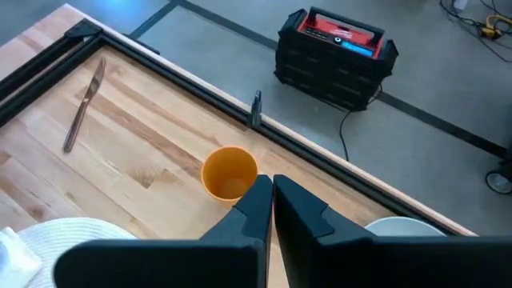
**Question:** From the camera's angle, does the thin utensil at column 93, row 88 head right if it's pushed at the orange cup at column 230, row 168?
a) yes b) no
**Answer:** a) yes

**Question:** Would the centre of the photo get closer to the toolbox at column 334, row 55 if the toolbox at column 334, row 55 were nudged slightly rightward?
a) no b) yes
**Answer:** a) no

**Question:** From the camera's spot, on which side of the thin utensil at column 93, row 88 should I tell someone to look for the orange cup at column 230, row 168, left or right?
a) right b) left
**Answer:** a) right

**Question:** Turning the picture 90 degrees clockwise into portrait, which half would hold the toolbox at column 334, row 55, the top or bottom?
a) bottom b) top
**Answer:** a) bottom

